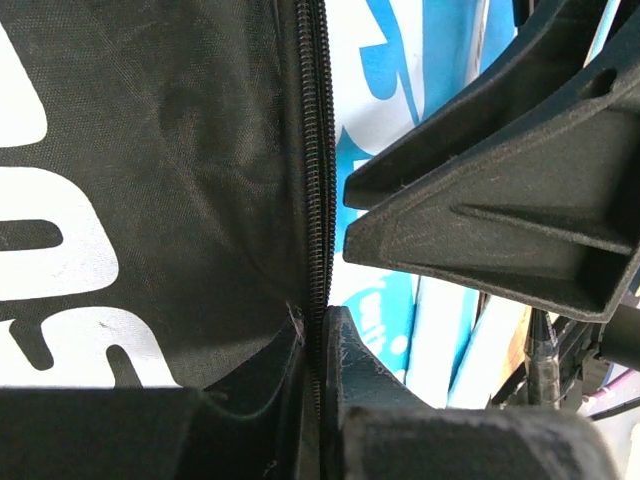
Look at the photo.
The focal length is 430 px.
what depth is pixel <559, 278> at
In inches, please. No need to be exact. 5 inches.
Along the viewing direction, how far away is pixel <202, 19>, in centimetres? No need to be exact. 15 centimetres.
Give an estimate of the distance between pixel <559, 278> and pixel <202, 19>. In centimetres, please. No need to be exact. 15 centimetres.
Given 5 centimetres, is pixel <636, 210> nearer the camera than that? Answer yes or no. No.
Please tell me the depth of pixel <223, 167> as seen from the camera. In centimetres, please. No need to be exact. 17 centimetres.
